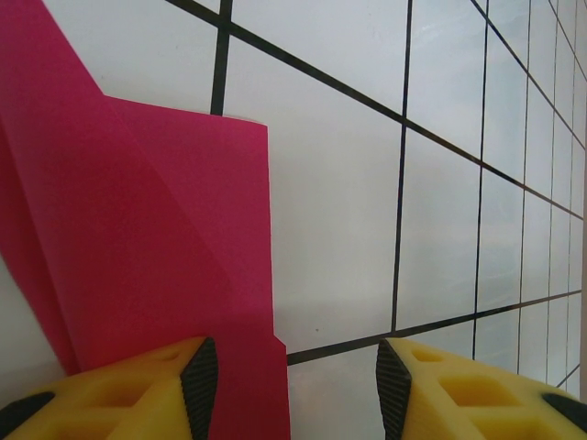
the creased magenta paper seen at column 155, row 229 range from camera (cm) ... 8.8
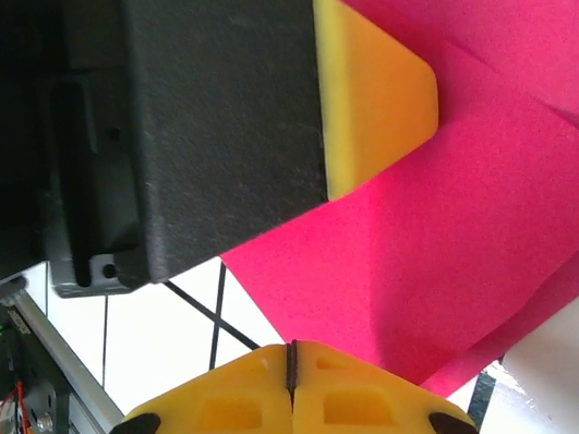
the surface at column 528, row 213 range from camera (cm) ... 9.4
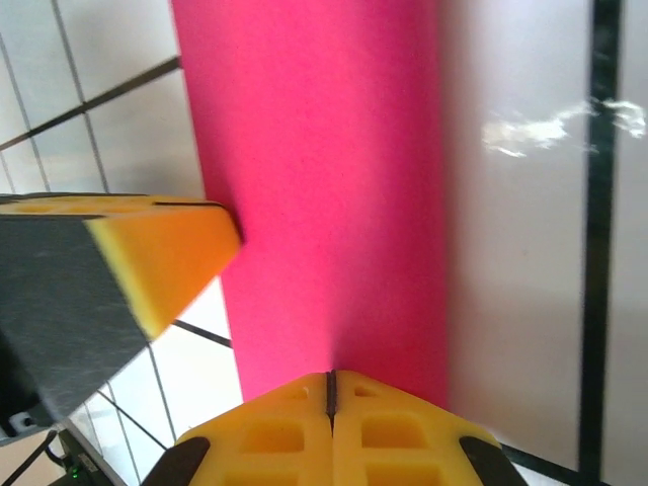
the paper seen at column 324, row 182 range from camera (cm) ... 9.2
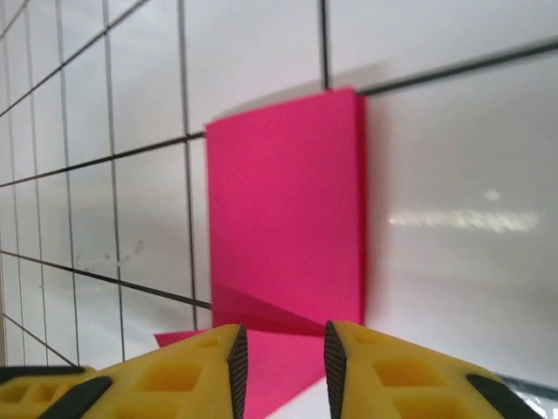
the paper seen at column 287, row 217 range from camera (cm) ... 15.5
